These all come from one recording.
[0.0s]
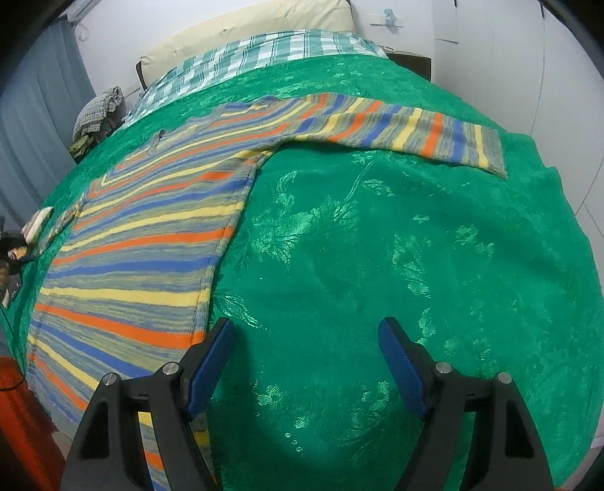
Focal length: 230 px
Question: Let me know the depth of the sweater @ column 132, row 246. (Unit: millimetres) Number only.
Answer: 178

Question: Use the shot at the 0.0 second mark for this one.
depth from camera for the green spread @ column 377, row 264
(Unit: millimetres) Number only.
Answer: 128

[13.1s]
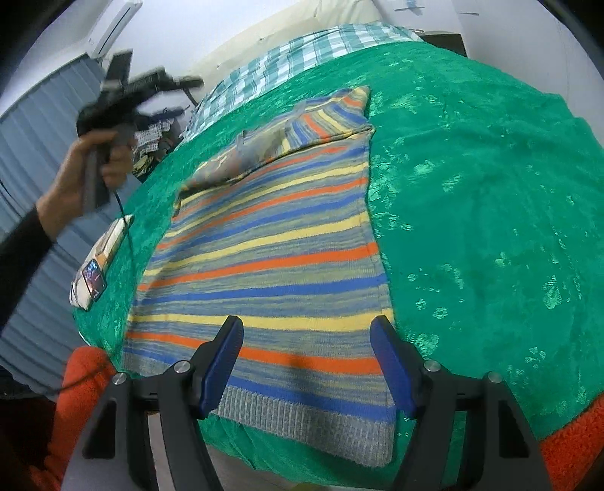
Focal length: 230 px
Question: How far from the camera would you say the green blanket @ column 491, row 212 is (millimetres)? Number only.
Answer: 130

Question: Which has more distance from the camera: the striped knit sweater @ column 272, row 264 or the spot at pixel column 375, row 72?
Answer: spot at pixel column 375, row 72

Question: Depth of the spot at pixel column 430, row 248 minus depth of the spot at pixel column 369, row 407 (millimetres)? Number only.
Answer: 34

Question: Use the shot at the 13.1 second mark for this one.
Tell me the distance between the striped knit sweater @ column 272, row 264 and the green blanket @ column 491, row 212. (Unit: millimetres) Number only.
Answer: 188

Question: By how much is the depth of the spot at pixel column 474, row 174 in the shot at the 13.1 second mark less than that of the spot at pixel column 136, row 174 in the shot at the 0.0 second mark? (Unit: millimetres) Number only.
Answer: 129

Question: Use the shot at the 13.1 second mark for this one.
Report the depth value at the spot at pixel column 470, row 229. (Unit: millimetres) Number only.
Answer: 134

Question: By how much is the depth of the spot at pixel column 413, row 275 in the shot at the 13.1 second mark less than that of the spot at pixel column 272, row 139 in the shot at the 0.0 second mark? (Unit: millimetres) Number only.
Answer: 76

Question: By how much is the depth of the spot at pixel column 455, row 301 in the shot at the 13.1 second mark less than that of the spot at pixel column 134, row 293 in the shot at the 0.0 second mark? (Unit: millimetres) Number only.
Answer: 28

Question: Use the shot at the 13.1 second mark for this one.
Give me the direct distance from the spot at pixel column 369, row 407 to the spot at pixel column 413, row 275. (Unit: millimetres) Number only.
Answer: 87

